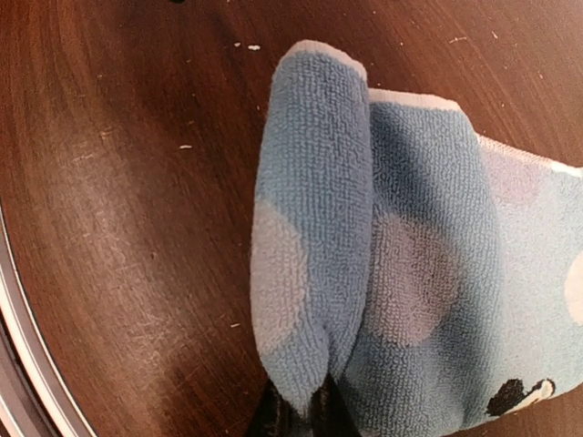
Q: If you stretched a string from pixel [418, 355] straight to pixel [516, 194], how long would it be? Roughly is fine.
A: 9 centimeters
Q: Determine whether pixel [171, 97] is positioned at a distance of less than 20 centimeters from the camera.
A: yes
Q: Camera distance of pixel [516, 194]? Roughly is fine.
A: 12 centimeters
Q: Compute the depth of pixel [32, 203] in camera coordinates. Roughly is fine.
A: 9 centimeters
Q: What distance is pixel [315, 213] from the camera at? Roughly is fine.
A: 8 centimeters
